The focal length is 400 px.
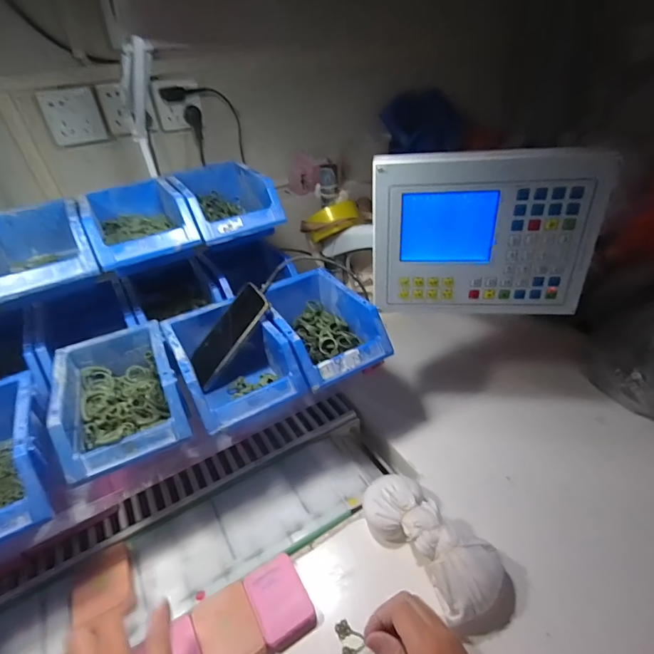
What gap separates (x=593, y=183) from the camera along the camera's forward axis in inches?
16.48

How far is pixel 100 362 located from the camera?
51.8cm

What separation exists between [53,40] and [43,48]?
2.8 centimetres

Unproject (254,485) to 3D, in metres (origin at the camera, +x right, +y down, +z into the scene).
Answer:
(-0.094, 0.205, 0.520)

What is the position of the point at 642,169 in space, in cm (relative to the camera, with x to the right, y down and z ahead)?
(78.5, -39.0, 99.9)

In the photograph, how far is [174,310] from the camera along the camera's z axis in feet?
2.060

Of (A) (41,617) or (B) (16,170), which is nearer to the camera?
(A) (41,617)

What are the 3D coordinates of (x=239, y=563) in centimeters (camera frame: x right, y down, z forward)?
(-9.5, 25.8, 43.9)

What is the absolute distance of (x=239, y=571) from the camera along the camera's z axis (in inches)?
16.97

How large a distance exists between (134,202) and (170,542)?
1.566ft

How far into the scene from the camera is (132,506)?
51.5cm

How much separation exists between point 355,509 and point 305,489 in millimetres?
68

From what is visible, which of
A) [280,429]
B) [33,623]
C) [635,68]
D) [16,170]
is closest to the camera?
[33,623]

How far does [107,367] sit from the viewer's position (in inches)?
20.44

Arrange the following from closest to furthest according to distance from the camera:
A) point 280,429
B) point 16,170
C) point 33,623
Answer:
1. point 33,623
2. point 280,429
3. point 16,170

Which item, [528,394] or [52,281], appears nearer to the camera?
[52,281]

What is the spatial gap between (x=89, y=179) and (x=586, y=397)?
95.3 centimetres

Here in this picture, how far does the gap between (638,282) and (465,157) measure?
0.431 m

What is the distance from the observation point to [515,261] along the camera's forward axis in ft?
1.547

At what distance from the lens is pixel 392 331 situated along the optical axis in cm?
78.4

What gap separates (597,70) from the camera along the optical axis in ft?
3.565

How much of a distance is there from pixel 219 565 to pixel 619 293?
0.731m

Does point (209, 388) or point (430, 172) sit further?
point (209, 388)
